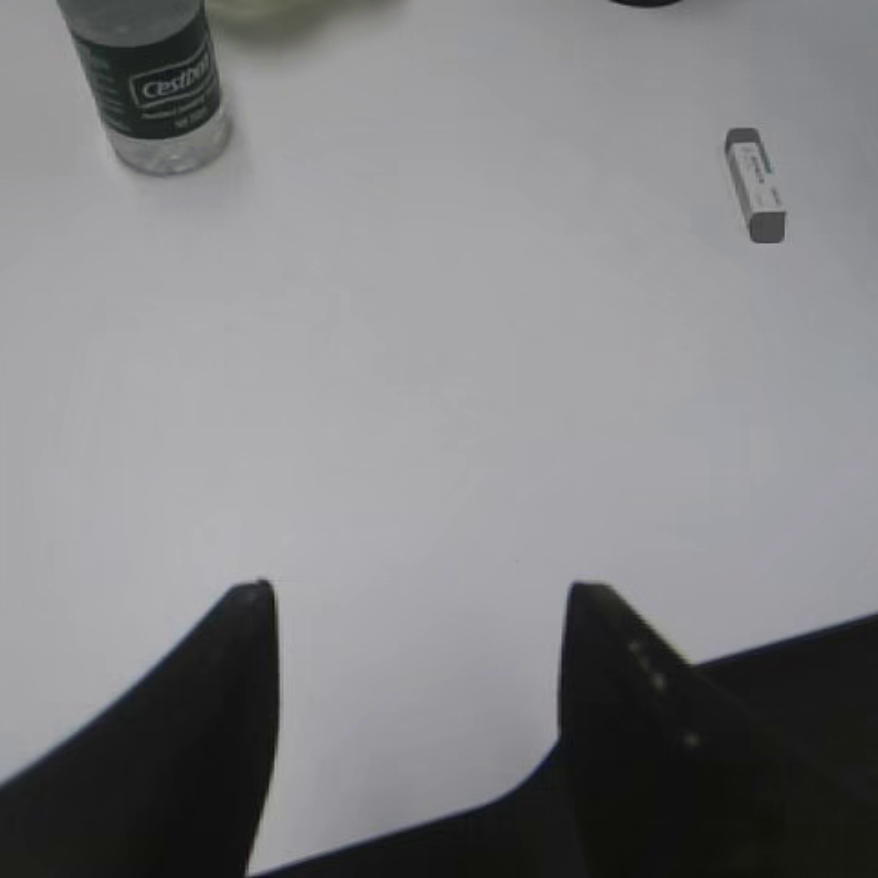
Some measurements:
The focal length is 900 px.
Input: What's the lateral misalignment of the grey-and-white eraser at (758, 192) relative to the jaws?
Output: 16.6 centimetres right, roughly.
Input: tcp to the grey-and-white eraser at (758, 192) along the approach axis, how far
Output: About 33.9 centimetres.
